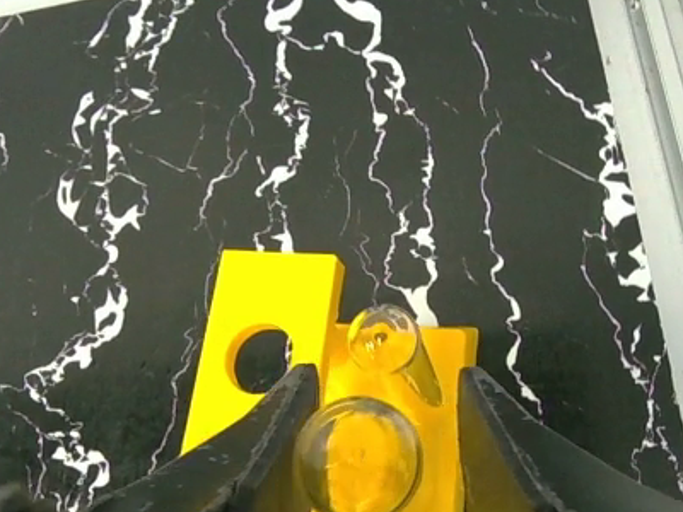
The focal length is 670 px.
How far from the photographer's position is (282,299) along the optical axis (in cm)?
20.7

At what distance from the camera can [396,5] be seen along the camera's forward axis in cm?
36.1

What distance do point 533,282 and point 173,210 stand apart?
0.592 feet

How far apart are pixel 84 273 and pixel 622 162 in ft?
0.863

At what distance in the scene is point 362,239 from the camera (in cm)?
31.2

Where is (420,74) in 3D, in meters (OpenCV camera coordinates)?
(0.040, -0.091, 0.341)

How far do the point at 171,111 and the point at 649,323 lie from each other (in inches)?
10.34

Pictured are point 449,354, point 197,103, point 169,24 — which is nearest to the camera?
point 449,354

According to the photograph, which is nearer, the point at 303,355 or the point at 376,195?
the point at 303,355

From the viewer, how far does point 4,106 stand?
15.80 inches

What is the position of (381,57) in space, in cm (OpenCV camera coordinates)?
(2.1, -10.2, 35.0)

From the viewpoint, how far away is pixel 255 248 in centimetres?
32.4

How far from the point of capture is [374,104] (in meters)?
0.340

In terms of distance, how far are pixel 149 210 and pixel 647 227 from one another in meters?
0.241

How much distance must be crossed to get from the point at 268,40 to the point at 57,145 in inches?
5.08

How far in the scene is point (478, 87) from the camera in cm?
32.9

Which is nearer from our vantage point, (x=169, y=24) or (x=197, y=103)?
(x=197, y=103)

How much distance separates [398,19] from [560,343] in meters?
0.192

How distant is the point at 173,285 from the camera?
32.7 cm

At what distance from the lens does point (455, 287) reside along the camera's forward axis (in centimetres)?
29.2

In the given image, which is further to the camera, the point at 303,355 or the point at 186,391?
the point at 186,391

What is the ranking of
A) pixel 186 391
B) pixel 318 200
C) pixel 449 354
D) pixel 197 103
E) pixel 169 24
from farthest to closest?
pixel 169 24 > pixel 197 103 > pixel 318 200 > pixel 186 391 > pixel 449 354

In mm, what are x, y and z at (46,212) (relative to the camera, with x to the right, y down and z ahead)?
(-154, -22, 364)
